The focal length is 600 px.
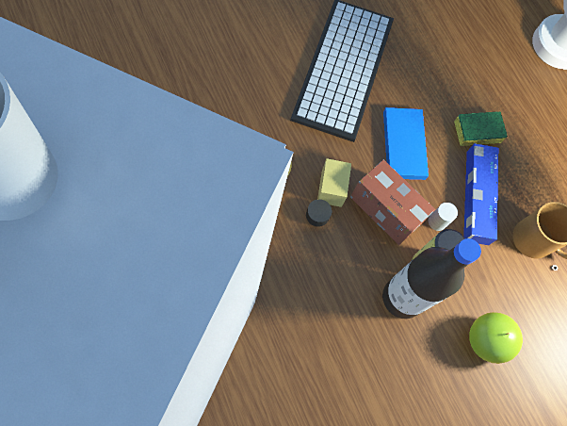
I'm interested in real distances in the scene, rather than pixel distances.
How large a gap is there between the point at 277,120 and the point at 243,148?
701mm

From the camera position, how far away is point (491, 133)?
3.779 ft

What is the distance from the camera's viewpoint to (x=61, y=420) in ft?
1.259

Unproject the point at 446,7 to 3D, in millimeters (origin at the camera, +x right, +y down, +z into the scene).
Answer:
(350, -441, 1281)

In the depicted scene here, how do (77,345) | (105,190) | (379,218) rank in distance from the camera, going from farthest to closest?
(379,218)
(105,190)
(77,345)

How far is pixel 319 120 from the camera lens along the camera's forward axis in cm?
113.9

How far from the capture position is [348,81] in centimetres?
117.4

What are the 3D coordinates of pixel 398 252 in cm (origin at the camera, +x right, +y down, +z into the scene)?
(20.9, 7.1, 108.2)

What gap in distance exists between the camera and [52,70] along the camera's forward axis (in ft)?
1.536

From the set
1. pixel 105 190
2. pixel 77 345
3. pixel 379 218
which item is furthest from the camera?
pixel 379 218

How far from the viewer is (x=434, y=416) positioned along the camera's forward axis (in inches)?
39.02

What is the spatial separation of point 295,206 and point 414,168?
23.8 centimetres

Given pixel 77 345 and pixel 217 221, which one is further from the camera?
pixel 217 221

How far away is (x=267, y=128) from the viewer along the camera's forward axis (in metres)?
1.141

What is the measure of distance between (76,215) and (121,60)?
0.807 m

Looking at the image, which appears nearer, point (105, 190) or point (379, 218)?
point (105, 190)

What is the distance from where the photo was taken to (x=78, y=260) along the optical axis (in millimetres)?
420

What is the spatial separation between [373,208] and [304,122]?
21.7 centimetres

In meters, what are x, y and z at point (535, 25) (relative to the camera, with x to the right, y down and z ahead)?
(0.542, -0.402, 1.286)

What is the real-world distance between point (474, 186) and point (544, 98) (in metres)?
0.290

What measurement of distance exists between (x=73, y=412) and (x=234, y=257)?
14.6cm

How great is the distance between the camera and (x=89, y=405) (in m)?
0.388

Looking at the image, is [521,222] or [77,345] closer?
[77,345]
